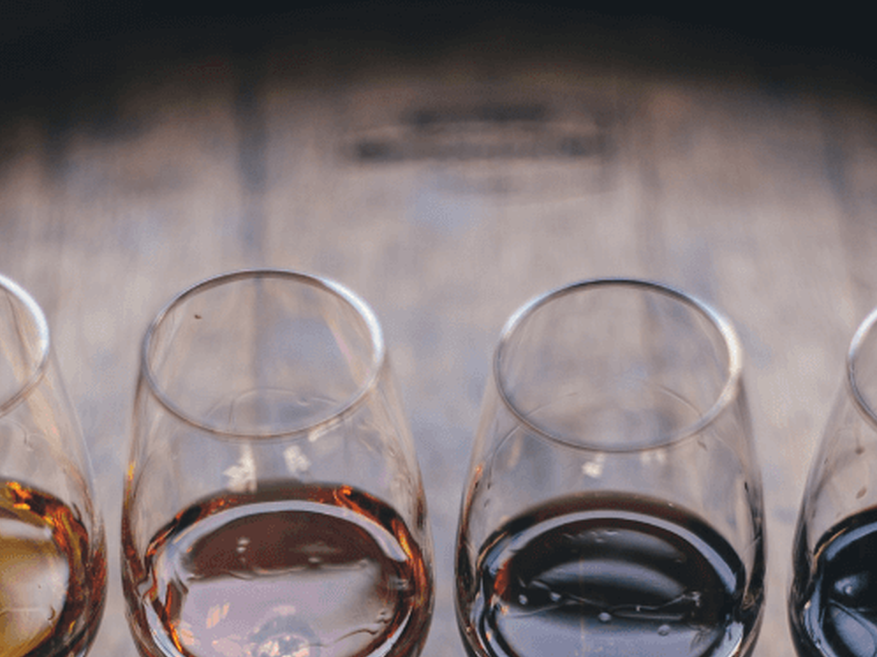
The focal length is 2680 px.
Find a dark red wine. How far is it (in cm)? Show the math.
Pixel: (282, 608)
Opposite edges: (129, 620), (432, 594)
Size in pixels = √((432 - 129)² + (620 - 594)²) = 304 px
Actual size ≈ 6.3 cm
Depth = focal length · actual size / size in pixels = 2680 · 6.3 / 304 = 55.5 cm
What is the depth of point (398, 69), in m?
0.717
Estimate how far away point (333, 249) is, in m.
0.687
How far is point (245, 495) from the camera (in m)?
0.565
